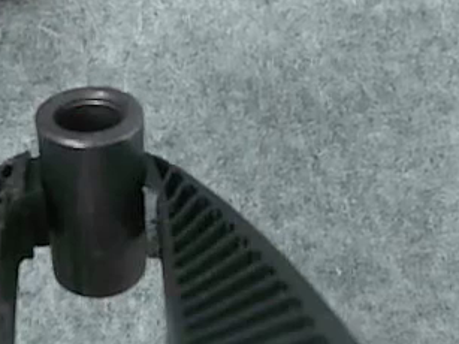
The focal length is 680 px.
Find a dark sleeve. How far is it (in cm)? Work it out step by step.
Position in the image: (90, 241)
Opposite edges: (87, 86), (101, 297)
Size in pixels = sqrt((101 - 87)^2 + (297 - 86)^2) = 211 px
True size ≈ 4.1 cm
Distance from the camera = focal length * true size / size in pixels = 680 * 4.1 / 211 = 13.2 cm
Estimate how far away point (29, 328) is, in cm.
23.5
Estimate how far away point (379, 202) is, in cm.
28.1
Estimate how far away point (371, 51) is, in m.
0.30
